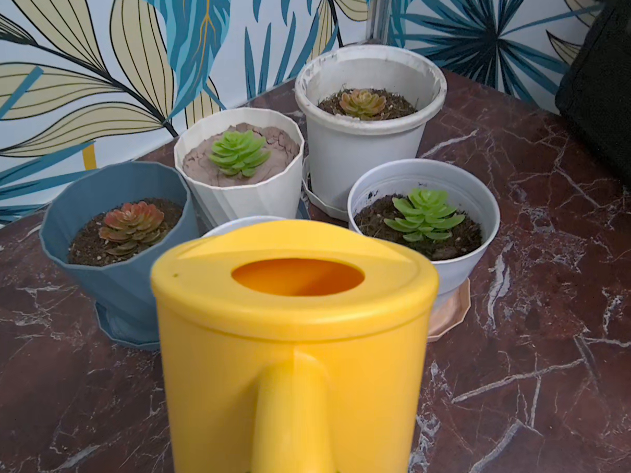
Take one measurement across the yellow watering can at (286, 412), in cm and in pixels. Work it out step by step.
True size ≈ 7.6 cm
Edge pixels: (170, 425), (418, 398)
Size in the image = √((418 − 170)² + (425 − 398)²) = 249 px
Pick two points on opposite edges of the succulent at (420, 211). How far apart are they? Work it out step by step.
True size ≈ 5.8 cm
Edge pixels: (403, 197), (450, 236)
Size in the image = √((450 − 403)² + (236 − 197)²) = 61 px
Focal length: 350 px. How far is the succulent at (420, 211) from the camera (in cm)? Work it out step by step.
Depth = focal length × true size ÷ size in the image = 350 × 5.8 ÷ 61 = 33.3 cm
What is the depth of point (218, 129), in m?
0.419
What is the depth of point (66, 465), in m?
0.325
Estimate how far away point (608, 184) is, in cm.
49.2
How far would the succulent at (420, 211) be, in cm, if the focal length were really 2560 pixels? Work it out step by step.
Depth = focal length × true size ÷ size in the image = 2560 × 5.8 ÷ 61 = 243.4 cm
